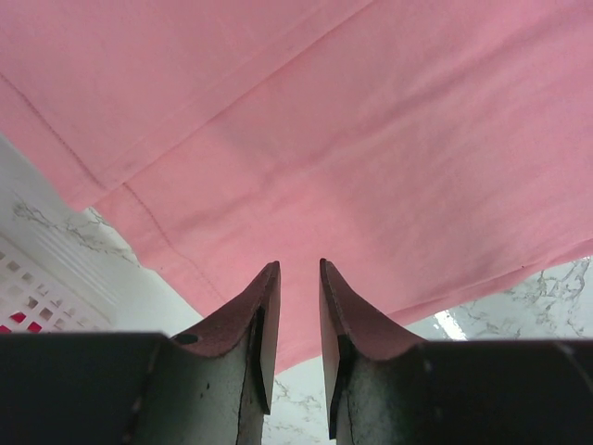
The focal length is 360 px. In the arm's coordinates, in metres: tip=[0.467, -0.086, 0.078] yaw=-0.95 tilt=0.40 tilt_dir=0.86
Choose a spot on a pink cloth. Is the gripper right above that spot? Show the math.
Pink cloth: at (404, 141)
Spot straight below the gripper: (309, 204)
Offset right in the image: about 0.048 m
Offset up in the image: about 0.037 m
Image right, in the arm's axes = (cos(yaw), sin(yaw)) = (cos(-0.95), sin(-0.95)) = (0.582, -0.813)
Image up, in the arm's axes = (-sin(yaw), cos(yaw)) = (0.813, 0.582)
Move = offset right * image right + offset up * image up = 0.048 * (0.582, -0.813) + 0.037 * (0.813, 0.582) = (0.058, -0.017) m
Target = tip + move = (0.467, -0.086) + (0.058, -0.017) = (0.525, -0.103) m
Length of the move = sqrt(0.058^2 + (-0.017)^2) = 0.060 m
Lined up (within 0.02 m)? 0.060 >= 0.02, so no
